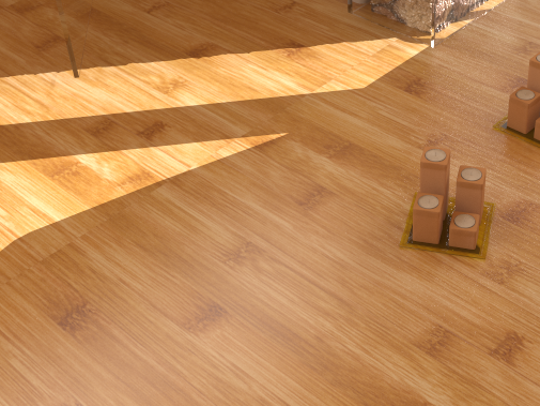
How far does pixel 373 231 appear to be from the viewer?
159cm

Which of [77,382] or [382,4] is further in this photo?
[382,4]

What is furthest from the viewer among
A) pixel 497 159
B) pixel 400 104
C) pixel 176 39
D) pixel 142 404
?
pixel 176 39

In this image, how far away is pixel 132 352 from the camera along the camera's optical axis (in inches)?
56.5

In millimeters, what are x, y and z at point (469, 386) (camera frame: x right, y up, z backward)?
(280, -256, -1334)

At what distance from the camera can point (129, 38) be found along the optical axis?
7.05ft

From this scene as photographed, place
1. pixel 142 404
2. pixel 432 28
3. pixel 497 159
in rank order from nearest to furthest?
pixel 142 404
pixel 497 159
pixel 432 28

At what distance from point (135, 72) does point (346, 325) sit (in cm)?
86

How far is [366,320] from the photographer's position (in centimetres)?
144

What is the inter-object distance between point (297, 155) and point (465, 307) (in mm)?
476

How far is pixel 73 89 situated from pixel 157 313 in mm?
696

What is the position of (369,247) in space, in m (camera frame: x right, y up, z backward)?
(0.16, -0.07, -1.56)

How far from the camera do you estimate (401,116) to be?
6.02 feet

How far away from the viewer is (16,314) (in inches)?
59.7

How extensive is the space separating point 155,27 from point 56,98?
0.32m

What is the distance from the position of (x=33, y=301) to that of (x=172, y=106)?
552 millimetres

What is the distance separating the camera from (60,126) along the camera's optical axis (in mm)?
1900

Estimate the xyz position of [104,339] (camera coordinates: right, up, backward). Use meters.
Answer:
(-0.25, -0.20, -1.46)

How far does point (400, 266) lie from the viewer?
1.52 metres

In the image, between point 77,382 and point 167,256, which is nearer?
point 77,382

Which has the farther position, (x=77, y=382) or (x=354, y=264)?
(x=354, y=264)

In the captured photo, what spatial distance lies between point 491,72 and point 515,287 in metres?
0.62

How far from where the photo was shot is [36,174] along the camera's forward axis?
179 cm
